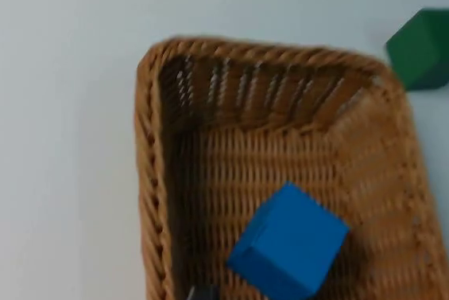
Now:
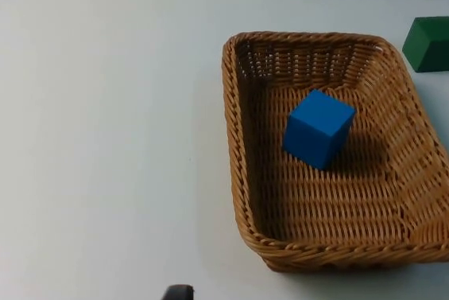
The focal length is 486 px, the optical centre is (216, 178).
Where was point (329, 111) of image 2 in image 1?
[313, 233]
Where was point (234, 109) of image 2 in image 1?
[162, 235]
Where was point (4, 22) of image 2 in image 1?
out of view
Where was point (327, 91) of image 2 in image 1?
[290, 135]
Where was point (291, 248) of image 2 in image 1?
out of view
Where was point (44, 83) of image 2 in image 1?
out of view
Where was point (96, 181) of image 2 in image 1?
out of view
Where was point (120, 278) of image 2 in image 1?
out of view
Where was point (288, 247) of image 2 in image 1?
out of view
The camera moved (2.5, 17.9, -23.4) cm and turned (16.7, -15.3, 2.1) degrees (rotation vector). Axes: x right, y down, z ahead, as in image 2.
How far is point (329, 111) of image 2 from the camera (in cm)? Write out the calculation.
Match in image 1: (313, 233)
Lens distortion: small
With the camera's turn undone = (313, 233) rotated by (-16.7, 15.3, -2.1) degrees = (481, 394)
Parallax in y = 394 - 111 = 283 px
Pixels from centre = 394 - 178 = 216 px
Depth = (focal length * move down - pixels from centre * move ahead) / parallax = (486 * 17.9 - 216 * (-23.4)) / 283 = (8699.4 - (-5054.4)) / 283 = 13753.8 / 283 = 48.6 cm
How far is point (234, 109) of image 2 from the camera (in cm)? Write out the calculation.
Match in image 1: (162, 235)
Lens distortion: small
With the camera's turn undone = (162, 235) rotated by (-16.7, 15.3, -2.1) degrees = (300, 390)
Parallax in y = 390 - 109 = 281 px
Pixels from centre = 390 - 178 = 212 px
Depth = (focal length * move down - pixels from centre * move ahead) / parallax = (486 * 17.9 - 212 * (-23.4)) / 281 = (8699.4 - (-4960.8)) / 281 = 13660.2 / 281 = 48.6 cm
